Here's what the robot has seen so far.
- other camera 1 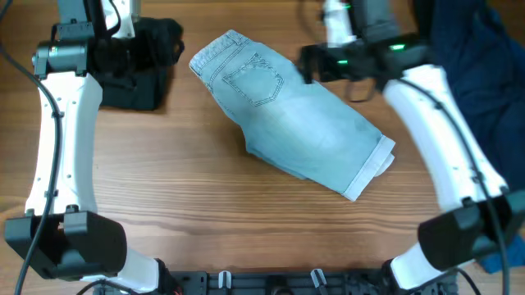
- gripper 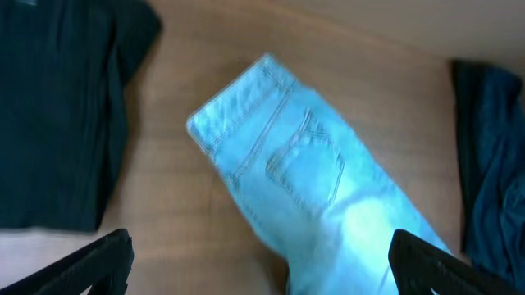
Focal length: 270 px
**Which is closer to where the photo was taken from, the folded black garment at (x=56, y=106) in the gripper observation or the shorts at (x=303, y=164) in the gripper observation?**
folded black garment

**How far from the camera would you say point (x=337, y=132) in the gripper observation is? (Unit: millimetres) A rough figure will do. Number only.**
397

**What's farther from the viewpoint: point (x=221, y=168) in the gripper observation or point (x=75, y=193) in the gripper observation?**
point (x=221, y=168) in the gripper observation

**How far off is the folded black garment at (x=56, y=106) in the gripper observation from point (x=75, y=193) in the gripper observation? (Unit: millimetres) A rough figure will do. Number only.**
81

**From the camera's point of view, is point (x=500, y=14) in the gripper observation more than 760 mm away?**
no

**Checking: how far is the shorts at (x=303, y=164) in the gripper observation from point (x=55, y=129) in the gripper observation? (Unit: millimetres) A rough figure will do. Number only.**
278

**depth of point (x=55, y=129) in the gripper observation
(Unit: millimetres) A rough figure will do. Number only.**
237

